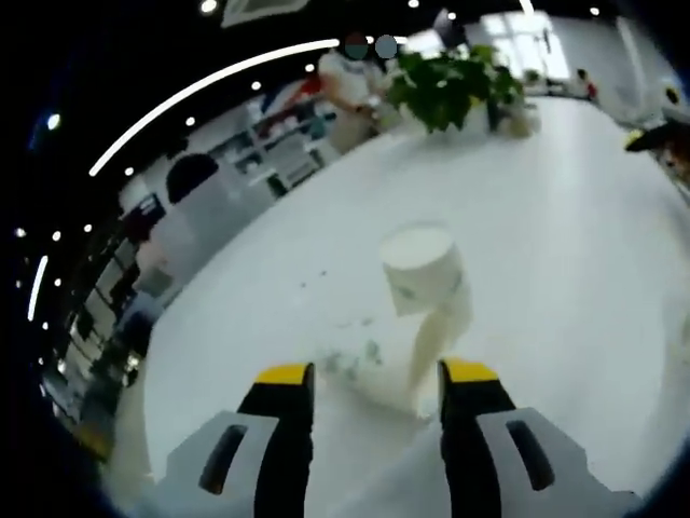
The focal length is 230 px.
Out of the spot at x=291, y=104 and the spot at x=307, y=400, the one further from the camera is the spot at x=291, y=104.
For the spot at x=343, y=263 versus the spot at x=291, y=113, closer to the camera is the spot at x=343, y=263.
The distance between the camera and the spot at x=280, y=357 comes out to 9.1 inches.
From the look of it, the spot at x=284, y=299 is 12.4 inches from the camera.
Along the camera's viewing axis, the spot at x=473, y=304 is 7.5 inches out.
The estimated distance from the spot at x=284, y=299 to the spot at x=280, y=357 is 4.0 inches.
